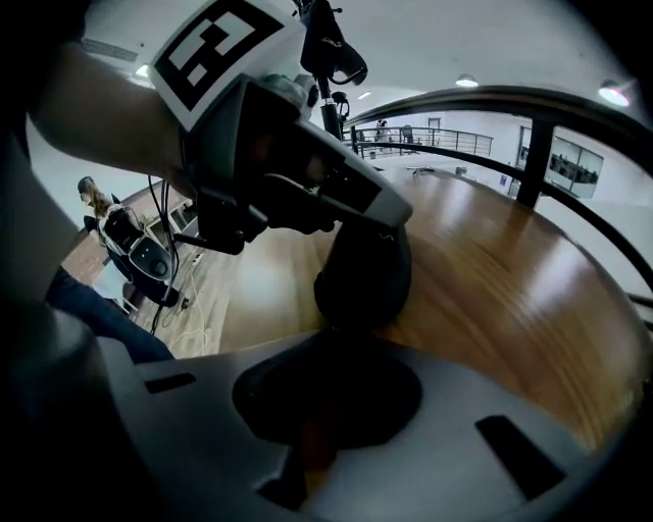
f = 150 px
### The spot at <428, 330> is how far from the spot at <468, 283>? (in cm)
It's about 7.0 centimetres.

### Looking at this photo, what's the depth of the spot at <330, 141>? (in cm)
I'd say 9.0 centimetres.

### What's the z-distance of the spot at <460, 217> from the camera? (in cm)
Looks like 20.3 centimetres.

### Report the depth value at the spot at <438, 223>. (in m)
Looks like 0.204 metres.

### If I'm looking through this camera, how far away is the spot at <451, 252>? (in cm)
Close to 15.8 centimetres.

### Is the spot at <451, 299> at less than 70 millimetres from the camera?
no

